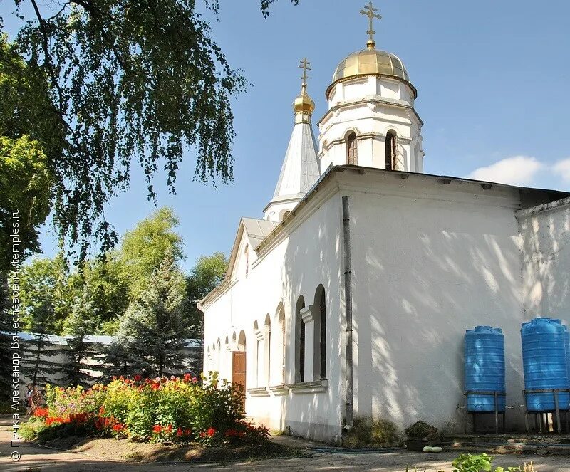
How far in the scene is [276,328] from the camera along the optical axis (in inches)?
632

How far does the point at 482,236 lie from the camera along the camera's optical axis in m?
12.5

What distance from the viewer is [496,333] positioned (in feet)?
37.1

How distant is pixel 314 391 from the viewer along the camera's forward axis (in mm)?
12258

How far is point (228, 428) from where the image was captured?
995cm

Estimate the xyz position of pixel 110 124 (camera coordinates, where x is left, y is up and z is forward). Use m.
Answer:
(2.39, 1.53, 8.18)

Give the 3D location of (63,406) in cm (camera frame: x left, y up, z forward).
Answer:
(506, -391, 1372)

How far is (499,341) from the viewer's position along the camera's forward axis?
11297mm

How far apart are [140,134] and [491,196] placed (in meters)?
7.82

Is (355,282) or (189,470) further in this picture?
(355,282)

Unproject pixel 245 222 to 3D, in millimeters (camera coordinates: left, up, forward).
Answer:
(1287, 440, 19500)

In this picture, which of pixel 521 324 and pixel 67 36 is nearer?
pixel 67 36

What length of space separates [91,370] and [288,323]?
20.5 meters

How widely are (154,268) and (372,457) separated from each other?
36137 millimetres

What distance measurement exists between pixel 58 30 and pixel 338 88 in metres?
11.3

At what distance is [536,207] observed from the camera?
491 inches

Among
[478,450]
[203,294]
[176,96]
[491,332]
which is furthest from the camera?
[203,294]

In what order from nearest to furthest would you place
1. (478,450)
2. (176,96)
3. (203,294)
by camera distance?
(176,96)
(478,450)
(203,294)

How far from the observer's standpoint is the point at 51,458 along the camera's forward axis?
9.45 meters

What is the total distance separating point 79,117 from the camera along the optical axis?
8.17 m

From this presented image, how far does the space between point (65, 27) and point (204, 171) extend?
8.84 ft

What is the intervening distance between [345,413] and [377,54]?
1174 cm

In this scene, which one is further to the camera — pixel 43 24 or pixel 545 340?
pixel 545 340
